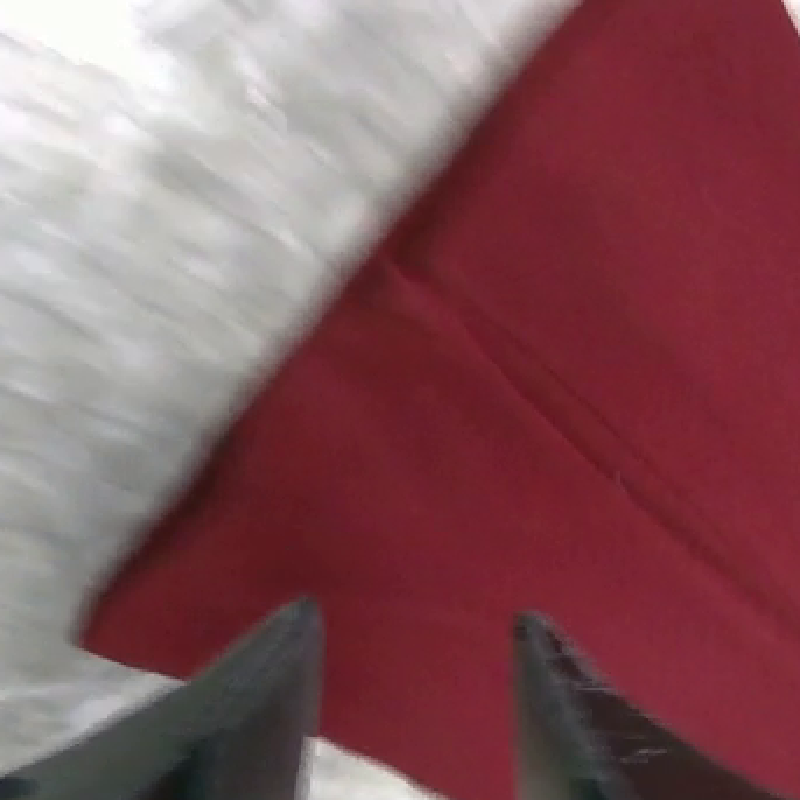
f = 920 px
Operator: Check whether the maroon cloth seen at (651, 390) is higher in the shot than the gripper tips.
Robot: yes
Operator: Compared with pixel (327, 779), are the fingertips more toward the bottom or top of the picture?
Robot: top
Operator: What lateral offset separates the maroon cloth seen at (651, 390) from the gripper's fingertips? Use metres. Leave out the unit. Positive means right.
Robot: 0.064
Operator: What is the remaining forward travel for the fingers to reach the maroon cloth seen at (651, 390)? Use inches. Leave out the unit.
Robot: 4.8
